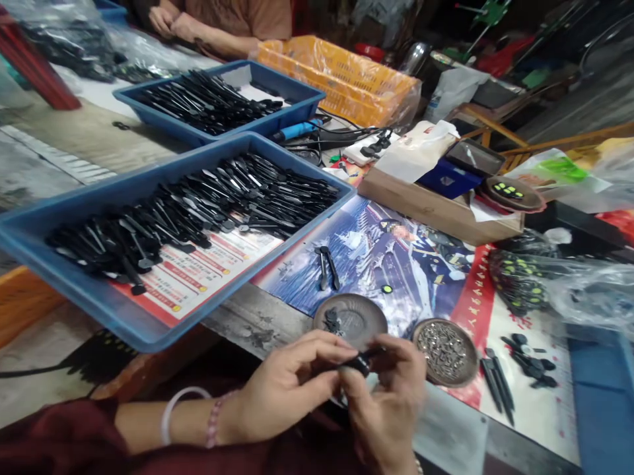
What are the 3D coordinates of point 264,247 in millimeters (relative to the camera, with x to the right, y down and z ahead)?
(-96, 24, 370)

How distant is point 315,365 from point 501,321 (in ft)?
1.359

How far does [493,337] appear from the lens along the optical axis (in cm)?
39.5

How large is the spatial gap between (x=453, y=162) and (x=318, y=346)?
44.2cm

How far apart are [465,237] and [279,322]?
470mm

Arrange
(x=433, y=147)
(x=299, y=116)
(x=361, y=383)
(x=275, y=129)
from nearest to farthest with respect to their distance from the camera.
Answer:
(x=361, y=383)
(x=433, y=147)
(x=275, y=129)
(x=299, y=116)

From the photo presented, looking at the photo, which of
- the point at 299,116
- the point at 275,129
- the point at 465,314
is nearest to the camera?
the point at 465,314

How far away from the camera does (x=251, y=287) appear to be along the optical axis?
329 millimetres

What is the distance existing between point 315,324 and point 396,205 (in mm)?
382

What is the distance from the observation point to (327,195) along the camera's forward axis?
42.1 centimetres

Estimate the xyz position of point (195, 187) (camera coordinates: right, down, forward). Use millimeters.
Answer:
(-223, -120, 371)

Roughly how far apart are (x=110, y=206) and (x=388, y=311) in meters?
0.509

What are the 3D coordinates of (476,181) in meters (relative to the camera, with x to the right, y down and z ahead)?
(0.280, -0.131, 0.382)

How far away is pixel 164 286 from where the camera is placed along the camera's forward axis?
29.5 centimetres

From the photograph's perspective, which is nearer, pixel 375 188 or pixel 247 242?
pixel 247 242

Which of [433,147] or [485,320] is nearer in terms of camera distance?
[433,147]

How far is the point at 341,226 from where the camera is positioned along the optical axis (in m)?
0.441

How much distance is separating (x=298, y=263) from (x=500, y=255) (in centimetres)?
44.3

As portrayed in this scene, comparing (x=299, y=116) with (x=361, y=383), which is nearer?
(x=361, y=383)

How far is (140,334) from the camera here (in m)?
0.210

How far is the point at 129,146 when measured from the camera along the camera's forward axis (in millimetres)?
428

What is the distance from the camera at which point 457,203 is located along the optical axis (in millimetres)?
430

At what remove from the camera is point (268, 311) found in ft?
1.034
